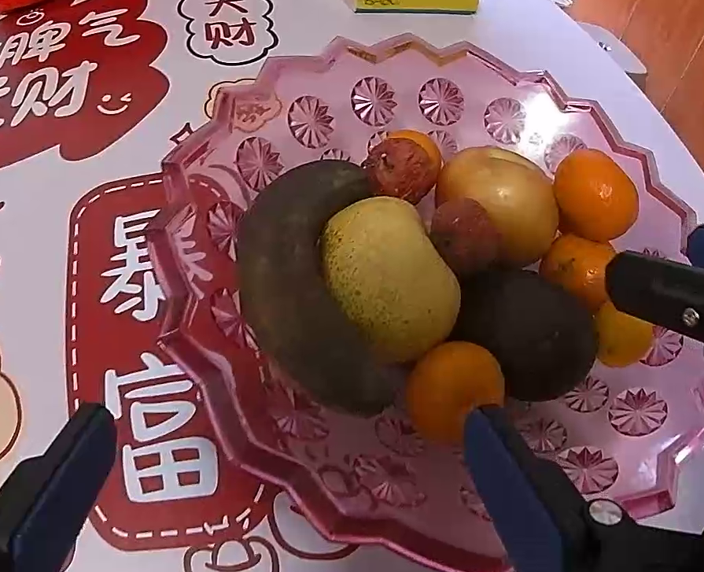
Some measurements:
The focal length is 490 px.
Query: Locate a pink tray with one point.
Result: column 492, row 109
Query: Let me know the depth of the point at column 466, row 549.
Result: 5.0 in
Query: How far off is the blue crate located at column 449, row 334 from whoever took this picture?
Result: not visible
